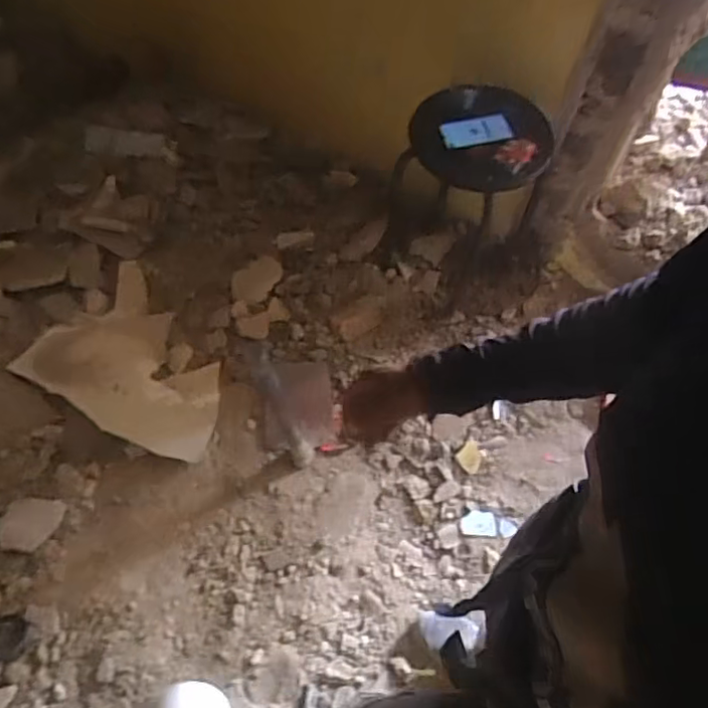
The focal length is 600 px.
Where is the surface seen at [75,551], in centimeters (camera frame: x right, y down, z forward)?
(-64.2, 45.7, 139.9)

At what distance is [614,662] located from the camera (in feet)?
0.89

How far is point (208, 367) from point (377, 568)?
66.2 centimetres

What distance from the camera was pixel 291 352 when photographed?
160.6 cm

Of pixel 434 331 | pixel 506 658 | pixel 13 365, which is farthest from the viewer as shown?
pixel 434 331

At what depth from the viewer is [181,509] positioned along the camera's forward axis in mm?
1436

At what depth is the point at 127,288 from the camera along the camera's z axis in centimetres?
166.2

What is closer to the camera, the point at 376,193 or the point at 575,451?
the point at 575,451

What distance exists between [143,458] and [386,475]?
59.9cm

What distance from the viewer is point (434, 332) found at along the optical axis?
1678 mm

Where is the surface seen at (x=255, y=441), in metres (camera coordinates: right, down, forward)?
(-0.246, 0.222, 1.525)

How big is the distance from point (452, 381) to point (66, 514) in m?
1.19

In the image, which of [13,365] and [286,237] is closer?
[13,365]

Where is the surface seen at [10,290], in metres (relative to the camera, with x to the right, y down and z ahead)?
(-0.888, -0.166, 1.566)

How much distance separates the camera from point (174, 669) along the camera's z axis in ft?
4.21

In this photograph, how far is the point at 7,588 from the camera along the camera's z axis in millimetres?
1342

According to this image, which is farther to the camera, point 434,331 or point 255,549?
point 434,331

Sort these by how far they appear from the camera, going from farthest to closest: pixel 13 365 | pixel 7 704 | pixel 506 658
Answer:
1. pixel 13 365
2. pixel 7 704
3. pixel 506 658

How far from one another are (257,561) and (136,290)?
2.657 ft

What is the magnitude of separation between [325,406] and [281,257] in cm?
45.2

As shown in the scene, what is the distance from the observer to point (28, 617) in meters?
1.32

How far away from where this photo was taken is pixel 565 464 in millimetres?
1522

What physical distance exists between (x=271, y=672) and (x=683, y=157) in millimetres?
1779
